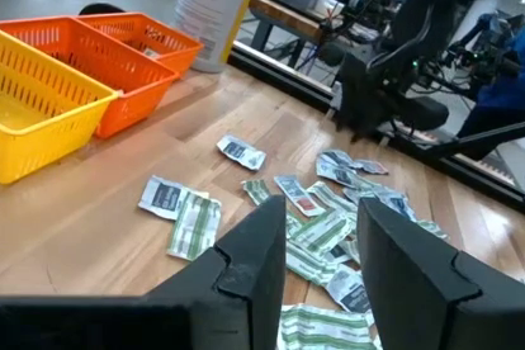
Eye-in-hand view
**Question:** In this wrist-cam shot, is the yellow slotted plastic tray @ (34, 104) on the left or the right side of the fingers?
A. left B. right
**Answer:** A. left

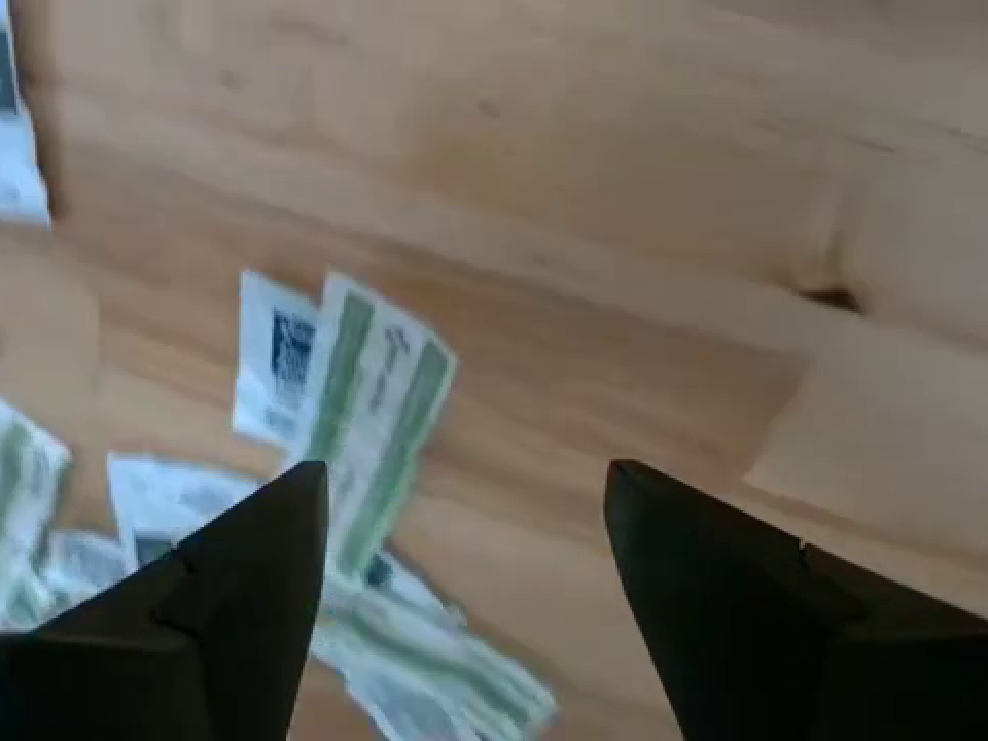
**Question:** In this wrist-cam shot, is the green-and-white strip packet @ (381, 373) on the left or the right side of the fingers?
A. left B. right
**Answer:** A. left

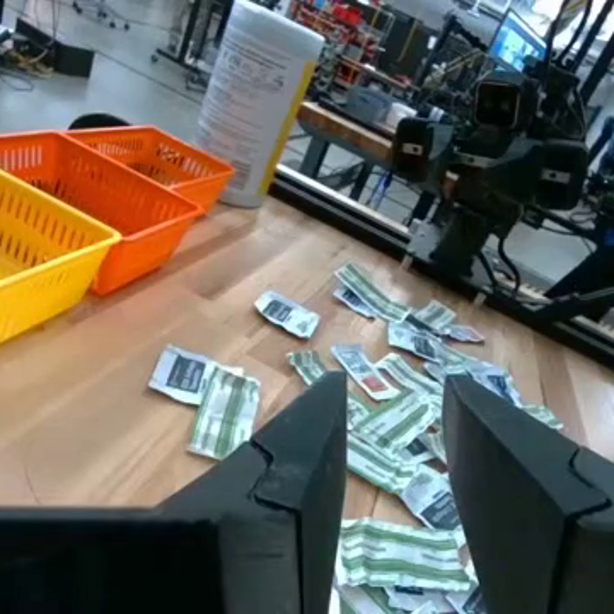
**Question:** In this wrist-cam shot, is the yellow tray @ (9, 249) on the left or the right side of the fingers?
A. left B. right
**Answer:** A. left

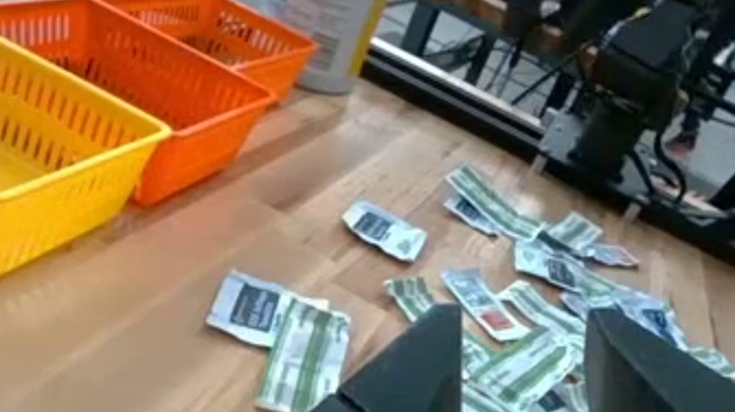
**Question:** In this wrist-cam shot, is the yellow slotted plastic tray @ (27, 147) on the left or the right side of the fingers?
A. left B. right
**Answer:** A. left

